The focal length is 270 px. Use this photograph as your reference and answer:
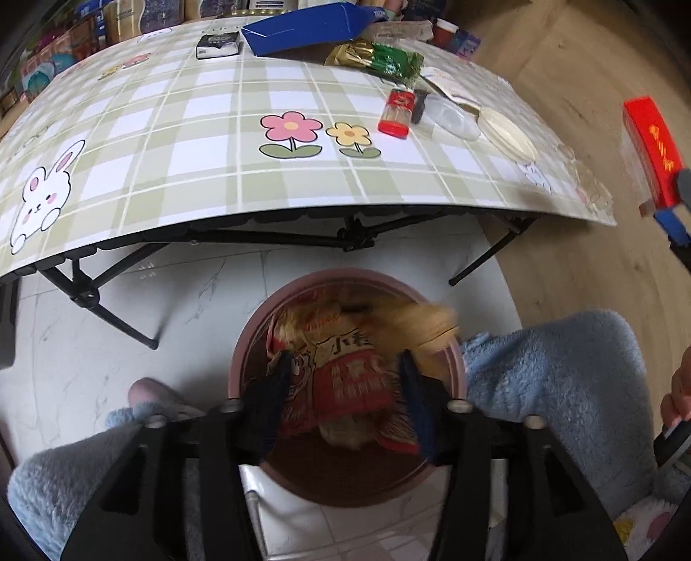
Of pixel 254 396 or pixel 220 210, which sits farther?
pixel 220 210

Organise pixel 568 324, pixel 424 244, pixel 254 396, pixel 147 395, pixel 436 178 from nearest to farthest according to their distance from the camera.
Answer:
1. pixel 254 396
2. pixel 436 178
3. pixel 568 324
4. pixel 147 395
5. pixel 424 244

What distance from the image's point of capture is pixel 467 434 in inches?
2.41

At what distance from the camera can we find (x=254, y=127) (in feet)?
0.47

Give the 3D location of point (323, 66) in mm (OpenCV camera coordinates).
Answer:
(-21, -228, 205)

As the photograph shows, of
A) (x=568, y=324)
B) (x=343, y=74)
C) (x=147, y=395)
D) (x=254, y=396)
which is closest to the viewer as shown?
(x=254, y=396)

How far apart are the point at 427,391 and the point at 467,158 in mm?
196

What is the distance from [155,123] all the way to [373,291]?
27.7 cm

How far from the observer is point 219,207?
11.4cm

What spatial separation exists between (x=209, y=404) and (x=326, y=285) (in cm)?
41.3

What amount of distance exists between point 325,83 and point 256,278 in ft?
1.63

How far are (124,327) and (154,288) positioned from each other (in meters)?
0.21

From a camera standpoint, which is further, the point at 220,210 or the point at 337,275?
the point at 337,275

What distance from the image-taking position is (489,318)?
2.462 ft

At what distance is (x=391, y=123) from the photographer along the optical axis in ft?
0.54

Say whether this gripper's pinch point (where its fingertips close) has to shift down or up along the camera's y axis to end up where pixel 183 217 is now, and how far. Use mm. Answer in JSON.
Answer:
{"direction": "up", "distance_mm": 68}

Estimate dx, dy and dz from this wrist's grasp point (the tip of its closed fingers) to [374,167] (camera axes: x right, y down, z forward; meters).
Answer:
(0.019, -0.108, 0.020)

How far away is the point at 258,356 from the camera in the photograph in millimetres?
263

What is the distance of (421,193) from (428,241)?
68.8cm

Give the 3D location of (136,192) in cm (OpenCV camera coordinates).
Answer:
(-11.2, -5.1, 10.4)

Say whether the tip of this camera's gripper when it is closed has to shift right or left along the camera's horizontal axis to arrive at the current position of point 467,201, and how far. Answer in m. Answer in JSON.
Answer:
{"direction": "right", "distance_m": 0.085}

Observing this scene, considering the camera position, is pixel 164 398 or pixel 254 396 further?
pixel 164 398

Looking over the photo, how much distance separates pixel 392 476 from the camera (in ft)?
0.78

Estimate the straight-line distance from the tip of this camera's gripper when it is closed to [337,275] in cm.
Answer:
16.8

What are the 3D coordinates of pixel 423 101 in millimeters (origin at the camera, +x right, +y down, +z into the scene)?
(80, -186, 211)

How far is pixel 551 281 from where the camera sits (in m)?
0.65

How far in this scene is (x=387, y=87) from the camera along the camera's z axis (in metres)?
0.21
